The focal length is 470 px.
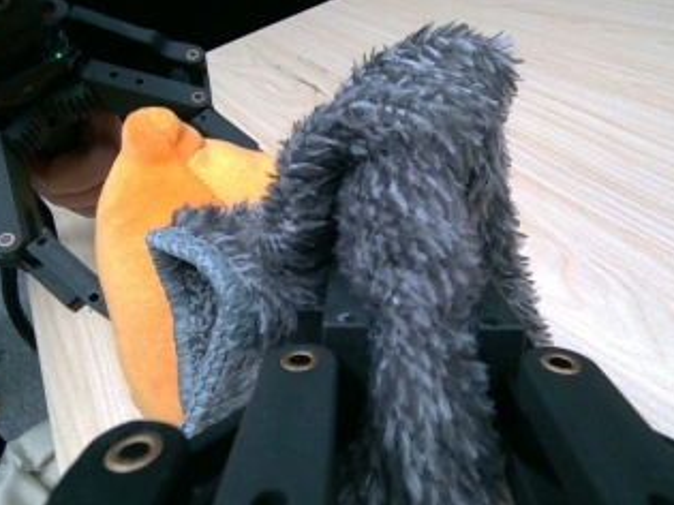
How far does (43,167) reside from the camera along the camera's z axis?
0.208m

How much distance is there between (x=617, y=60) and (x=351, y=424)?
1.299 feet

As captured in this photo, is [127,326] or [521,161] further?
[521,161]

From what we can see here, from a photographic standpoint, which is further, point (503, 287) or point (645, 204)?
point (645, 204)

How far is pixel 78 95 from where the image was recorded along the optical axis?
0.187 meters

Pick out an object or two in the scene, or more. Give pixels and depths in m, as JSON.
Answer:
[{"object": "grey fuzzy cloth", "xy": [418, 221], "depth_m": 0.075}]

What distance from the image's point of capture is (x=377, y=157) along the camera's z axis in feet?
0.261

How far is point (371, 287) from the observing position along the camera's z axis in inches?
3.02

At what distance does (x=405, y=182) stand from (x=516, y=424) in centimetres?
4.1

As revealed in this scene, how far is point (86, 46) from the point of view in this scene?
0.630 feet

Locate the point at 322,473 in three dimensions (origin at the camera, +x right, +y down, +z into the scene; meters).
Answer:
(-0.002, 0.024, 0.049)

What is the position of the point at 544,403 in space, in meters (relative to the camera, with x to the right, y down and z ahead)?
(0.027, 0.020, 0.060)

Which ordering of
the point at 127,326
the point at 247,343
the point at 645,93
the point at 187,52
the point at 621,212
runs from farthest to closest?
1. the point at 645,93
2. the point at 621,212
3. the point at 187,52
4. the point at 127,326
5. the point at 247,343

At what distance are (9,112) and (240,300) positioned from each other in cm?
14.7

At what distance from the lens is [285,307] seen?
3.59 inches

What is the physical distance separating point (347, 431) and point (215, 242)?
0.157 feet

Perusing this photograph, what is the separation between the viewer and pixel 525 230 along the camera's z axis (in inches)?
9.88

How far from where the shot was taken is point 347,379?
0.075 m
